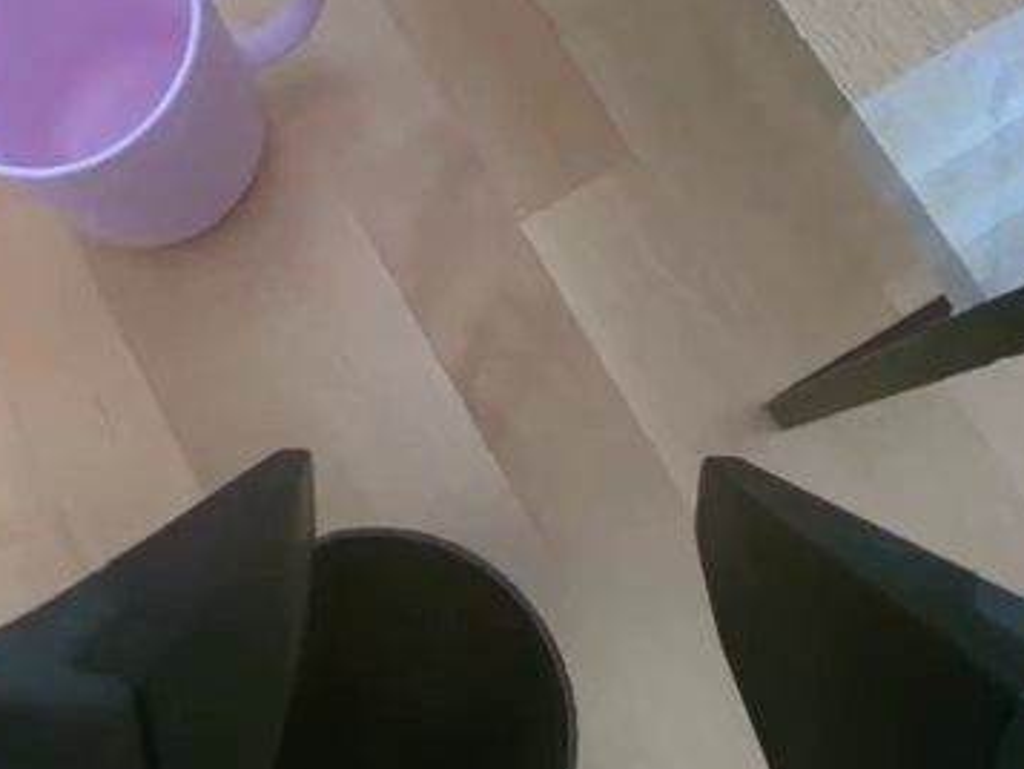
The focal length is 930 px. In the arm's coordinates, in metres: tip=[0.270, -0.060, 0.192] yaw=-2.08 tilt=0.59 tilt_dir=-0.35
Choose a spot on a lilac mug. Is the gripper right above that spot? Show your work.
Lilac mug: pixel (93, 64)
Where the gripper would land: (516, 559)
Gap right in the image ~ -0.144 m
Gap up in the image ~ 0.168 m
Image right, in the arm's axes = (cos(yaw), sin(yaw)) = (cos(-2.08), sin(-2.08)) = (-0.487, -0.873)
Image up, in the arm's axes = (-sin(yaw), cos(yaw)) = (0.873, -0.487)
Move = gap right * image right + gap up * image up = -0.144 * (-0.487, -0.873) + 0.168 * (0.873, -0.487) = (0.217, 0.044) m
New position = tip + move = (0.270, -0.060) + (0.217, 0.044) = (0.487, -0.016) m
Length of the move = sqrt(0.217**2 + 0.044**2) = 0.221 m
Lined up (within 0.02 m)? 0.221 >= 0.02, so no
